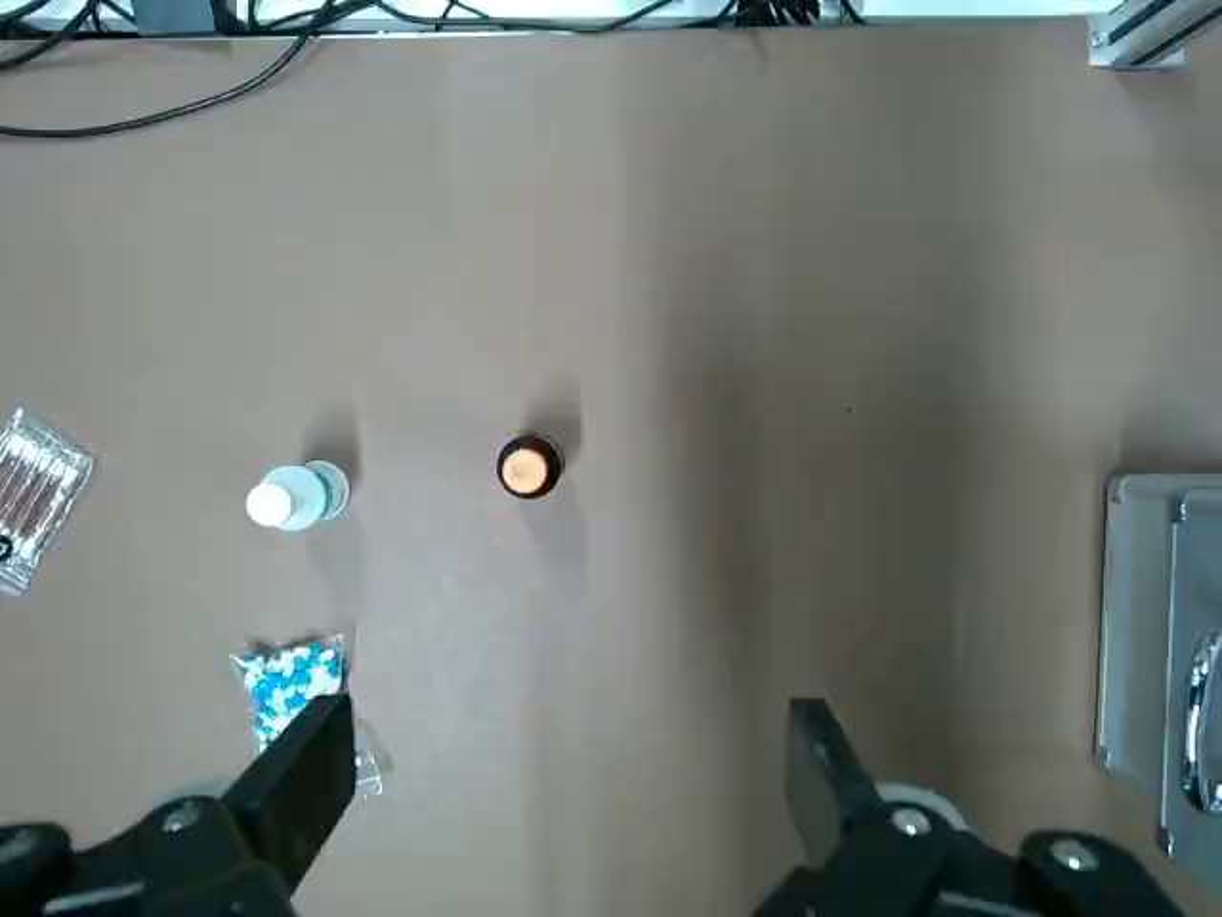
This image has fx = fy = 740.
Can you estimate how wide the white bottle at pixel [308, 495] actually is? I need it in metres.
0.044 metres
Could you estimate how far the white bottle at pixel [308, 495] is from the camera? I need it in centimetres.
51.4 centimetres
